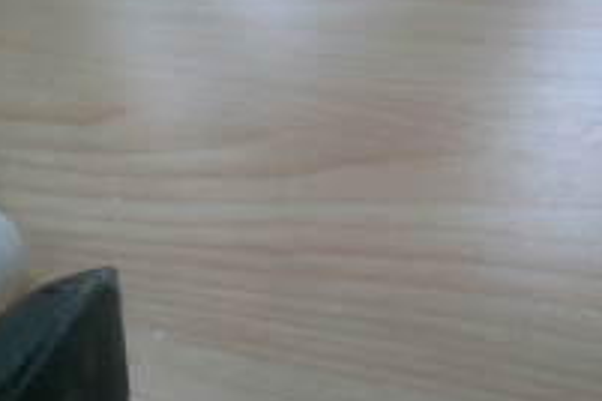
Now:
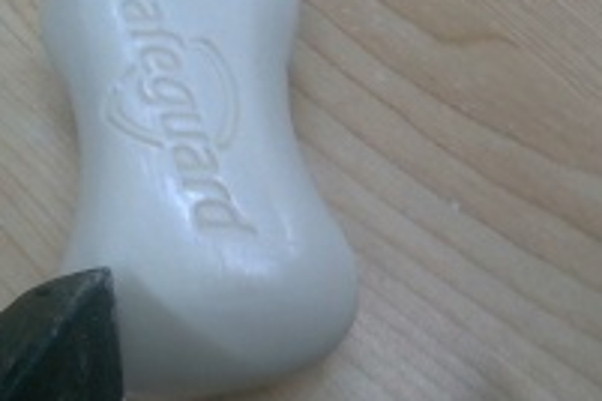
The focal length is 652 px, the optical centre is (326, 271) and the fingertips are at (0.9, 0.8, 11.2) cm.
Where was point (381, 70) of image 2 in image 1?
[45, 153]
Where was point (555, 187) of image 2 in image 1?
[186, 163]
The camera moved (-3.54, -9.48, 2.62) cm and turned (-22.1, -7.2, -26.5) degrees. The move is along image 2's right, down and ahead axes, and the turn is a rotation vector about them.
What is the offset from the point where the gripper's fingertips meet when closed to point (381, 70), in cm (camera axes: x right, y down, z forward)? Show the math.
Match in image 1: (45, 153)
Lens distortion: small
With the camera's turn undone = (45, 153) rotated by (22.1, 7.2, 26.5) degrees = (247, -243)
Shift in y = -243 − 70 = -313 px
Pixels from centre = -243 − 271 = -514 px
Depth = (focal length × move down − pixels from centre × move ahead) / shift = (652 × (-9.48) − (-514) × 2.62) / (-313) = (-6180.96 − (-1346.68)) / (-313) = -4834.28 / (-313) = 15.4 cm
Right of the camera = (x − centre x) × depth / focal length = (381 − 326) × 15.4 / 652 = 1.3 cm
Down from the camera = (y − centre y) × depth / focal length = (70 − 271) × 15.4 / 652 = -4.7 cm
From the fingertips = (right, down, depth) − fingertips = (1.3, -4.7, 15.4) − (0.9, 0.8, 11.2) = (0.4, -5.5, 4.2) cm
If I closed now, would that point be between the fingertips? no
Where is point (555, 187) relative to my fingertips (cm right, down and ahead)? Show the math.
Match in image 1: (186, 163)
Lens distortion: small
With the camera's turn undone = (186, 163) rotated by (22.1, 7.2, 26.5) degrees = (388, -159)
Shift in y = -159 − 187 = -346 px
Pixels from centre = -159 − 271 = -430 px
Depth = (focal length × move down − pixels from centre × move ahead) / shift = (652 × (-9.48) − (-430) × 2.62) / (-346) = (-6180.96 − (-1126.6)) / (-346) = -5054.36 / (-346) = 14.6 cm
Right of the camera = (x − centre x) × depth / focal length = (555 − 326) × 14.6 / 652 = 5.1 cm
Down from the camera = (y − centre y) × depth / focal length = (187 − 271) × 14.6 / 652 = -1.9 cm
From the fingertips = (right, down, depth) − fingertips = (5.1, -1.9, 14.6) − (0.9, 0.8, 11.2) = (4.2, -2.7, 3.4) cm
If I closed now, would that point be between the fingertips? no
